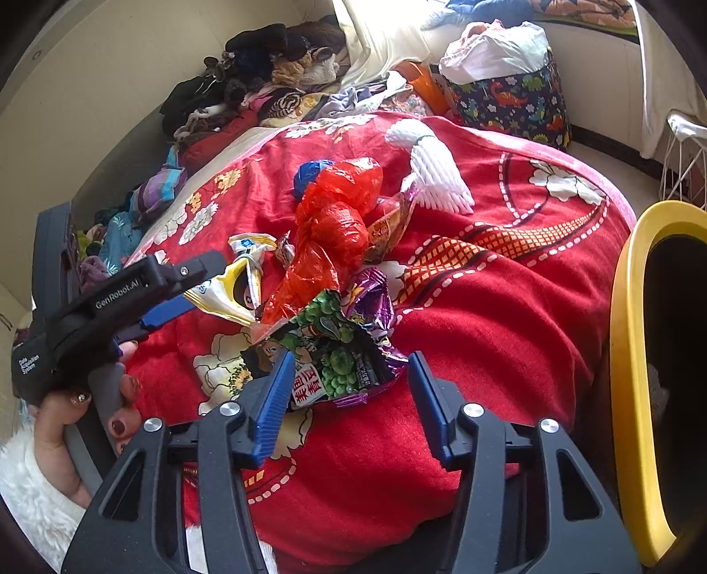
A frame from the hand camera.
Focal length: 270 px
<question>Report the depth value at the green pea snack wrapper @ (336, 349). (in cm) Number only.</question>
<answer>13.0</answer>
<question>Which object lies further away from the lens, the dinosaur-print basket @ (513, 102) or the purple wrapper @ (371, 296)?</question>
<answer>dinosaur-print basket</answer>
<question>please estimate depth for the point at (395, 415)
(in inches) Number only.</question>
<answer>5.2</answer>
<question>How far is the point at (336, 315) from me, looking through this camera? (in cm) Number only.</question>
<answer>12.7</answer>
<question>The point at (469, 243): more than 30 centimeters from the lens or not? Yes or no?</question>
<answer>No</answer>
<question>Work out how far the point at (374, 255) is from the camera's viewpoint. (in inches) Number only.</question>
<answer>7.5</answer>
